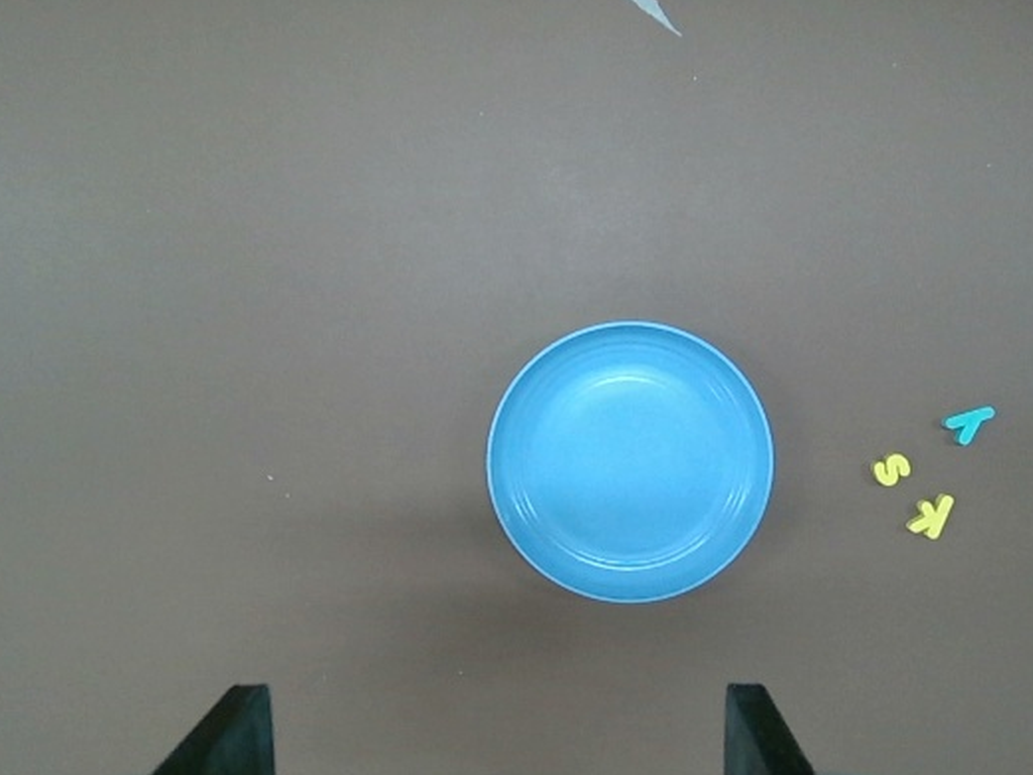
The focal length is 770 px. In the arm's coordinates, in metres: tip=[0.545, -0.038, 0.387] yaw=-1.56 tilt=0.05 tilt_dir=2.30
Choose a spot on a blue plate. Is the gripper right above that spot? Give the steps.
Blue plate: at (629, 450)
Where the gripper would land: (557, 431)
Error right in the image ≈ 0.052 m
Error up in the image ≈ -0.015 m
Image right, in the arm's axes = (cos(yaw), sin(yaw)) = (cos(-1.56), sin(-1.56)) = (0.011, -1.000)
Image up, in the arm's axes = (-sin(yaw), cos(yaw)) = (1.000, 0.011)
Move = error right × image right + error up × image up = 0.052 × (0.011, -1.000) + (-0.015) × (1.000, 0.011) = (-0.014, -0.052) m
Goal = tip + move = (0.545, -0.038) + (-0.014, -0.052) = (0.531, -0.090) m
Distance to move = √((-0.014)² + (-0.052)²) = 0.054 m
Lined up (within 0.02 m)? 0.054 ≥ 0.02, so no
